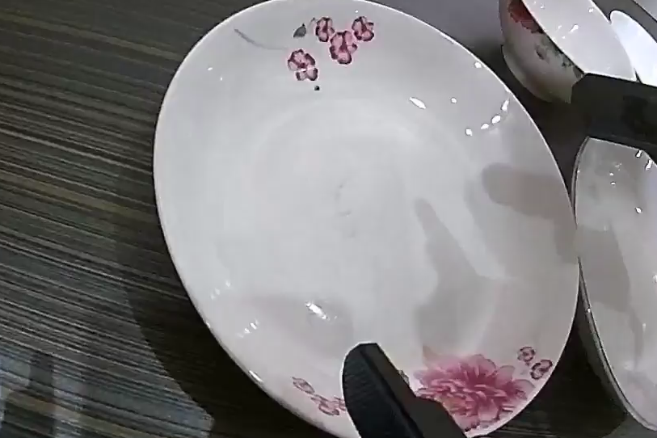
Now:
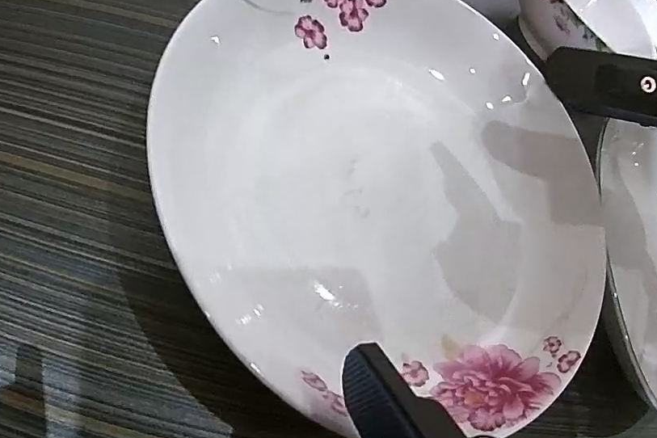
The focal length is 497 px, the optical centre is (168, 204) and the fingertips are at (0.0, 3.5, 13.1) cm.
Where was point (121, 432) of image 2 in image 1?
[125, 432]
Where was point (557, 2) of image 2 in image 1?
[537, 33]
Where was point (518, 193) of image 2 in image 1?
[496, 214]
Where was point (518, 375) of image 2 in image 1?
[493, 382]
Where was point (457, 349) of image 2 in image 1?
[436, 358]
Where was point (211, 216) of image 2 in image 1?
[209, 237]
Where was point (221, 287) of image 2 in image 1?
[221, 301]
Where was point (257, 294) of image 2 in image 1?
[254, 307]
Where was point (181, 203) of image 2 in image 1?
[184, 224]
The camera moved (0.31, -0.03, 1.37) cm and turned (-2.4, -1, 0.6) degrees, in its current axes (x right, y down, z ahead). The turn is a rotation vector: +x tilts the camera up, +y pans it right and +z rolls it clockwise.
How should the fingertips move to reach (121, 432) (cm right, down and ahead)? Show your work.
Match in image 1: (125, 432)
Lens distortion: too large to triangulate
Depth by eye ≈ 13.5 cm
Right of the camera ≈ -1.4 cm
Down from the camera ≈ 6.7 cm
From the fingertips = (right, down, depth) - fingertips = (-1.4, 6.7, 13.5) - (0.0, 3.5, 13.1) = (-1.4, 3.2, 0.4) cm
Between the fingers? no
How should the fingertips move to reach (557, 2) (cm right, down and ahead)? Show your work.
Match in image 1: (537, 33)
Lens distortion: too large to triangulate
Depth by eye ≈ 17.2 cm
Right of the camera ≈ 19.1 cm
Down from the camera ≈ -9.9 cm
From the fingertips = (right, down, depth) - fingertips = (19.1, -9.9, 17.2) - (0.0, 3.5, 13.1) = (19.1, -13.4, 4.1) cm
Between the fingers? no
